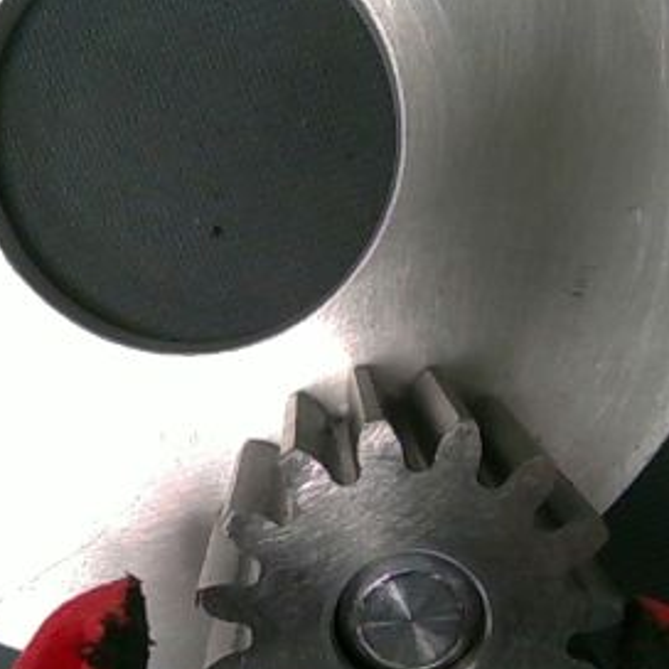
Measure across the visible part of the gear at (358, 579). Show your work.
Physical span: about 3.8 cm
Opposite edges: (210, 549), (597, 629)
Span in the image = sqrt((597 - 210)^2 + (629 - 549)^2) = 395 px
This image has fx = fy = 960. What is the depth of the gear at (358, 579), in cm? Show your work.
Distance = focal length * physical span / span in the image = 960 * 3.8 / 395 = 9.2 cm
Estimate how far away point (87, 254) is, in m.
0.118
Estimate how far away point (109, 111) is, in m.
0.115
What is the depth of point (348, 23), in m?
0.112
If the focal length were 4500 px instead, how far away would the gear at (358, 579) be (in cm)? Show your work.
Distance = focal length * physical span / span in the image = 4500 * 3.8 / 395 = 43.3 cm
